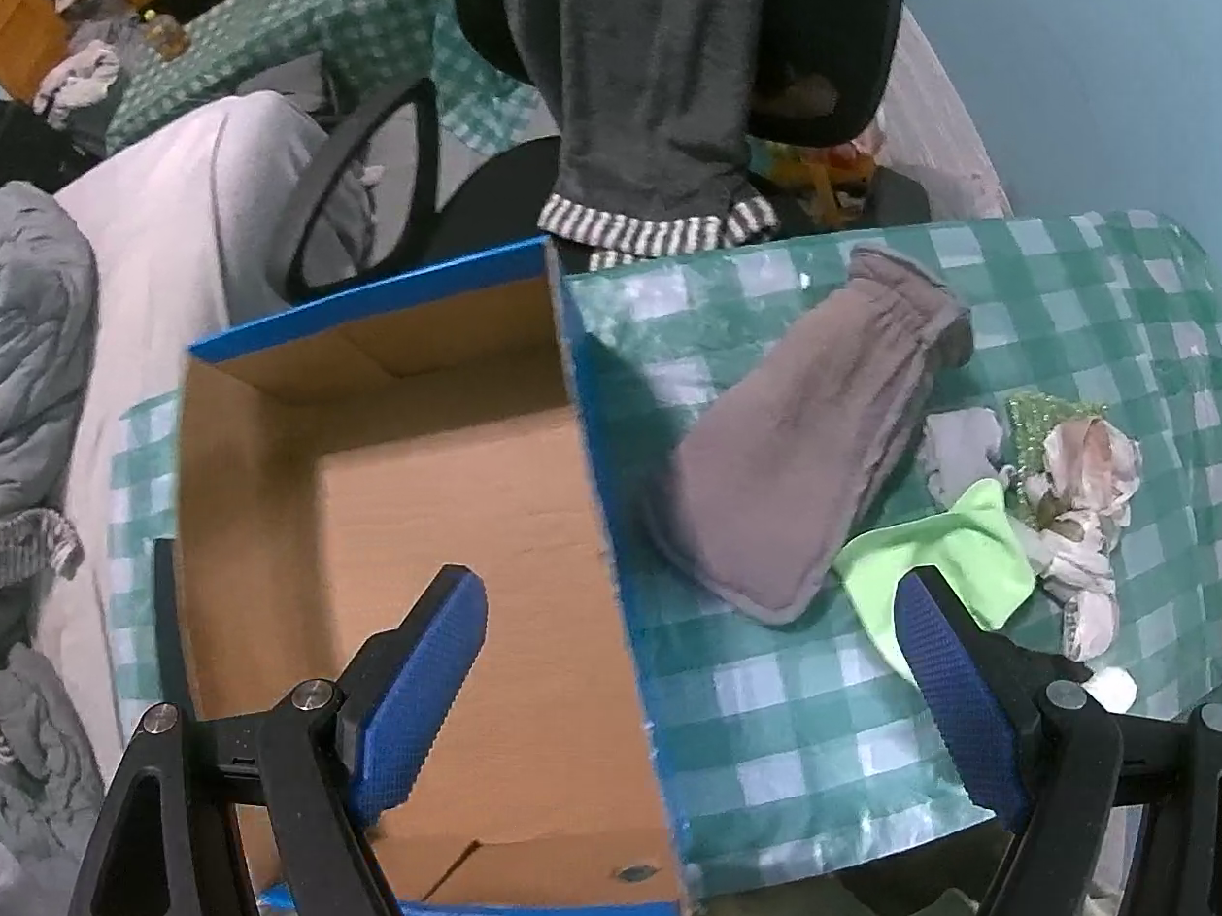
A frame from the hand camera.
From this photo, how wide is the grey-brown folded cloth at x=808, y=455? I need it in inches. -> 3.7 in
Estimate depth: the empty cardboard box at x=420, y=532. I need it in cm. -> 32.3 cm
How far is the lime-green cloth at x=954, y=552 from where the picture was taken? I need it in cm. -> 29.1 cm
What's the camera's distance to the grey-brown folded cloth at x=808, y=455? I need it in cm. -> 30.3 cm
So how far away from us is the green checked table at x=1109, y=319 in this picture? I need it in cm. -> 35.7 cm
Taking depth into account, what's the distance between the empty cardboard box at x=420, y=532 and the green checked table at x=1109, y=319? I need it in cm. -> 49.1 cm
